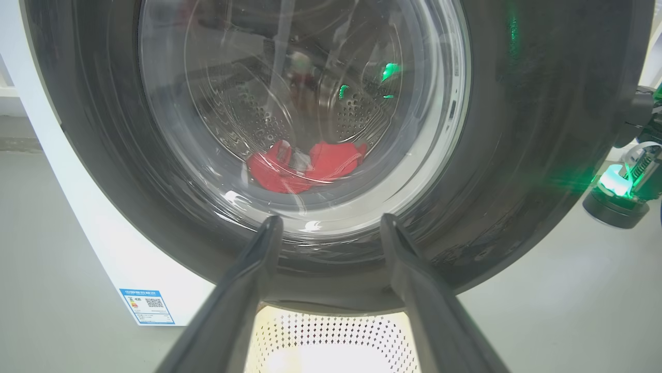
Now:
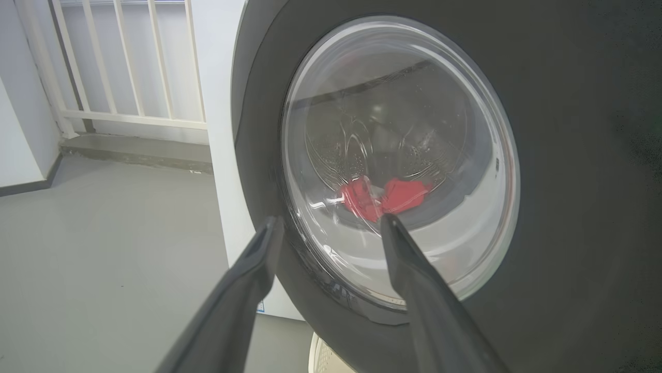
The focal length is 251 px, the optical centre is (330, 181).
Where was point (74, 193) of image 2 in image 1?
out of view
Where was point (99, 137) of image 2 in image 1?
out of view
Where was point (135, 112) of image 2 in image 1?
out of view
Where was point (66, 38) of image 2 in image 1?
out of view
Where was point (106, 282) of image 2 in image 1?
out of view
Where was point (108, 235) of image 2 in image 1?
out of view
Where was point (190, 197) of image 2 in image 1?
hidden
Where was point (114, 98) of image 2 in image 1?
out of view
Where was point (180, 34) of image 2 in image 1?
out of view
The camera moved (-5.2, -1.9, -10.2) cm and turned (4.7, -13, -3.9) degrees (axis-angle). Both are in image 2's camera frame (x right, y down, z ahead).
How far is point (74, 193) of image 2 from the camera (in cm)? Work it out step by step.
In image 1: out of view, so can't triangulate
Depth by eye ≈ 109.9 cm
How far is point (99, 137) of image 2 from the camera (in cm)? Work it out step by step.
In image 1: out of view, so can't triangulate
Depth by eye ≈ 135.7 cm
